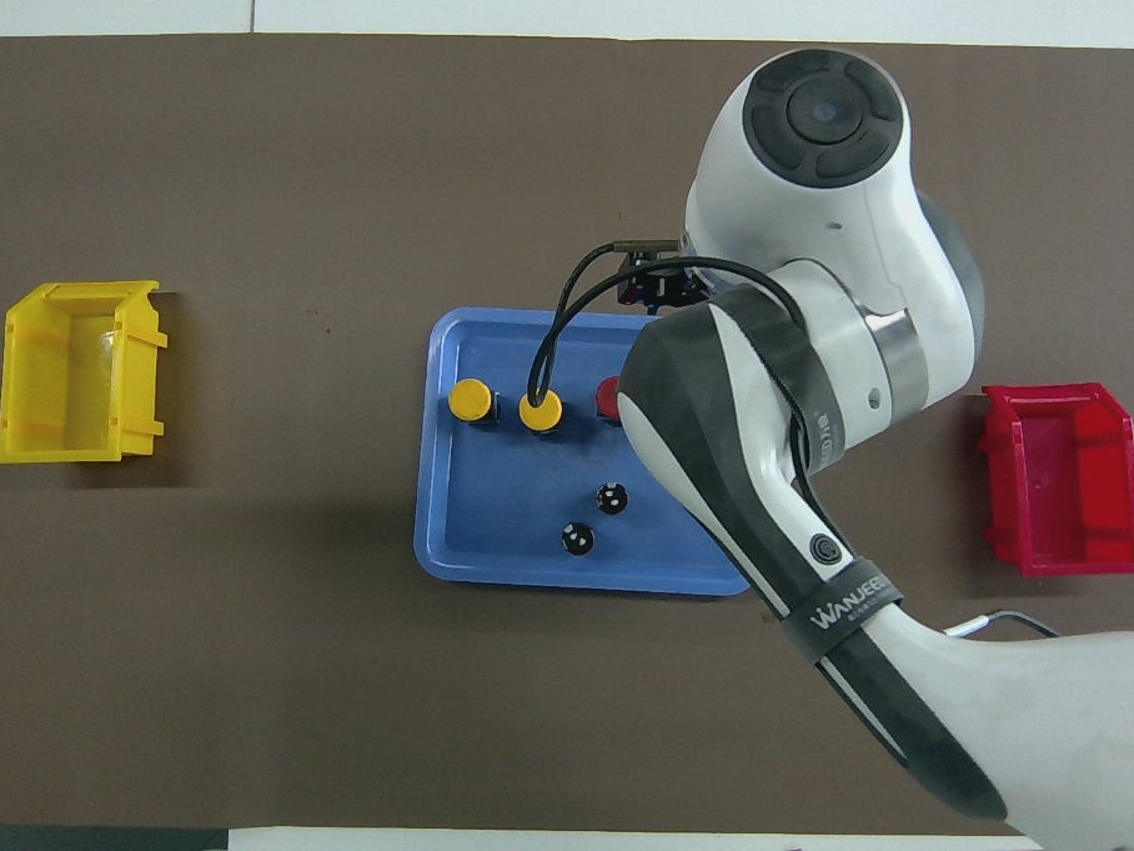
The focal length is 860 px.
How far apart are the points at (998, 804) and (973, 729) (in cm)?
3.0
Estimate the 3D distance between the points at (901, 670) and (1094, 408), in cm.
59.9
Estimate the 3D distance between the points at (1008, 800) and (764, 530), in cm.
13.3
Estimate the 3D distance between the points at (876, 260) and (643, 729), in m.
0.587
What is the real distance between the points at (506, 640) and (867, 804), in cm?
37.8
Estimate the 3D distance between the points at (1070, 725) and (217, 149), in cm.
89.2
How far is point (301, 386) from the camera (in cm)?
85.5
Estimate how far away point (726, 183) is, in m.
0.393
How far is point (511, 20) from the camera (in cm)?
90.5
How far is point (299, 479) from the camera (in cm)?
84.9
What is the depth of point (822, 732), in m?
0.817
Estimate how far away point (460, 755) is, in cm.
81.7
